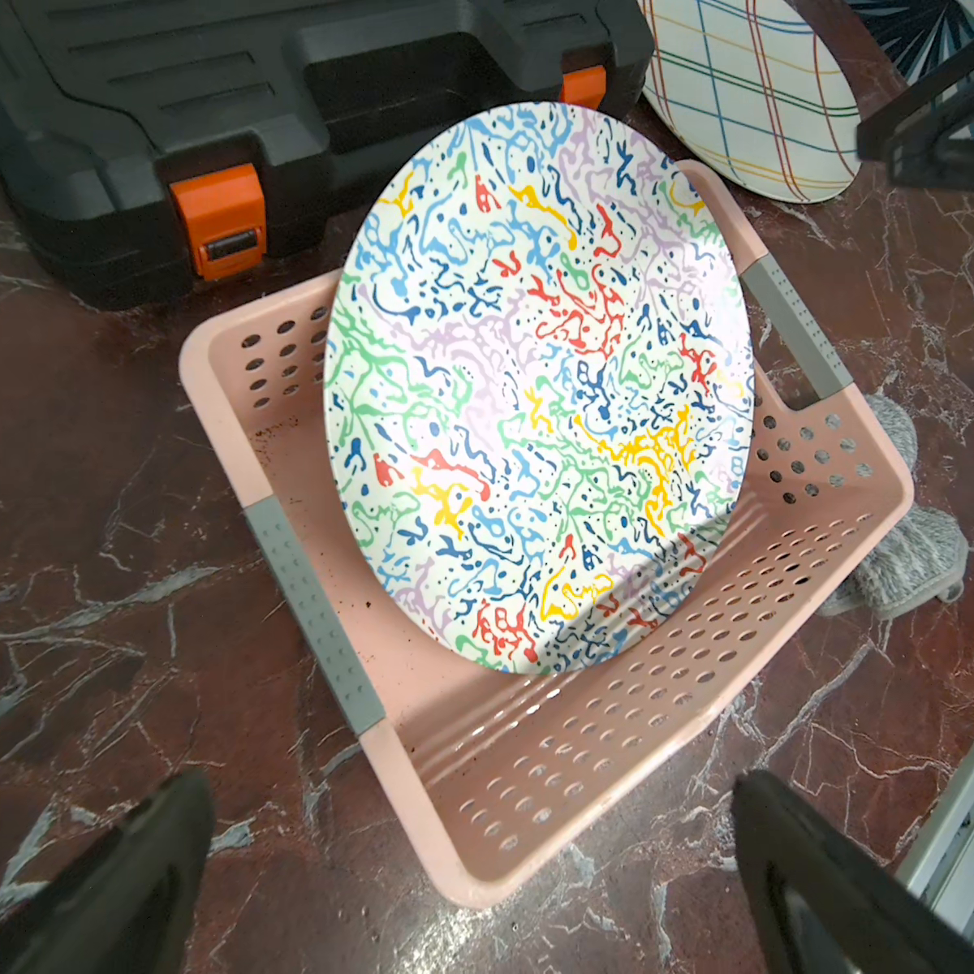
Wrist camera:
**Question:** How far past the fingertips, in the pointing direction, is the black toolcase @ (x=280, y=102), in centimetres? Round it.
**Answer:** 22 cm.

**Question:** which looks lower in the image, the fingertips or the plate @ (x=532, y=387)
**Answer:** The fingertips.

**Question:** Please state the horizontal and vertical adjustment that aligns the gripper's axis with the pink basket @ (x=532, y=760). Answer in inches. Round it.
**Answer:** Right: 1 in; down: 5 in.

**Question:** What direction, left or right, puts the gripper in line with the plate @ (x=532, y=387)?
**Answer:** Right.

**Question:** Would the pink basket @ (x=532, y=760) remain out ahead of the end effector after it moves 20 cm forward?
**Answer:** No.

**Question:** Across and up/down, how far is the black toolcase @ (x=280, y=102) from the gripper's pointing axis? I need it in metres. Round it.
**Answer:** Left: 0.08 m; up: 0.12 m.

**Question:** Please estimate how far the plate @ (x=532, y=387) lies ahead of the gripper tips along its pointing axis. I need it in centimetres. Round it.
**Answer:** 19 cm.

